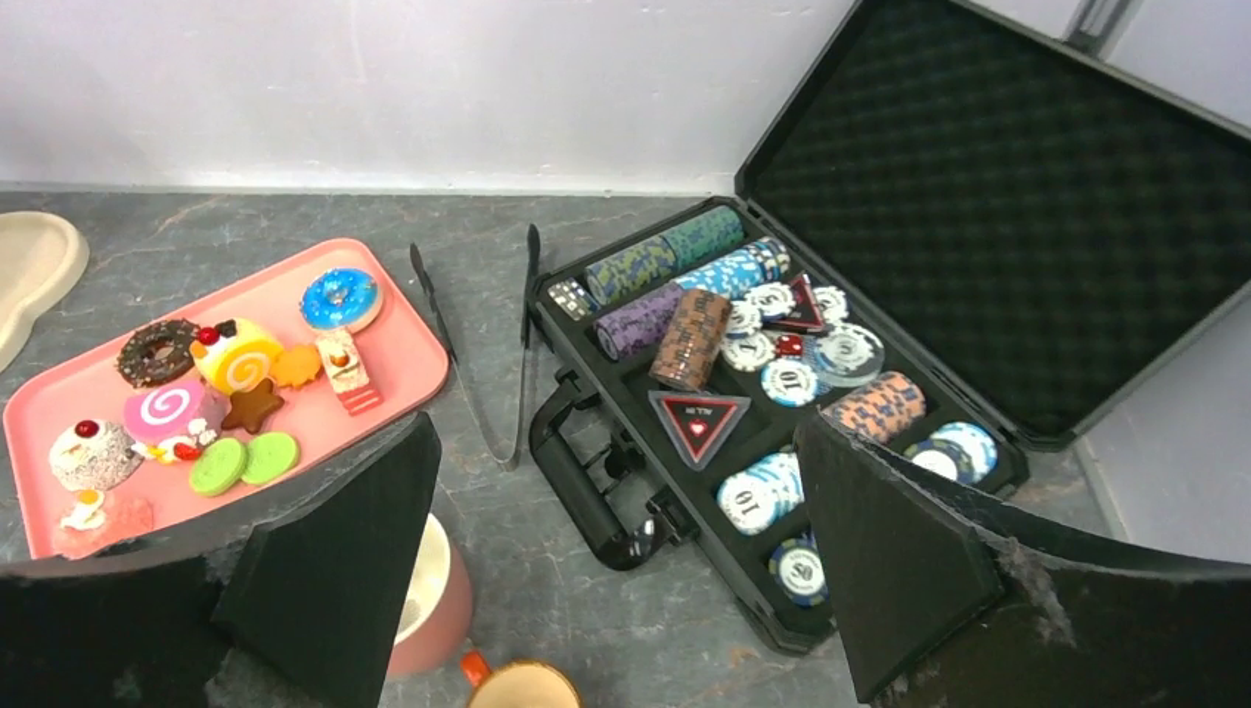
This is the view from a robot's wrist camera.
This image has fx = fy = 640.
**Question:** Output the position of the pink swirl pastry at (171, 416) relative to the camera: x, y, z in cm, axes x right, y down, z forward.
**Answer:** (-33.2, 4.5, 46.6)

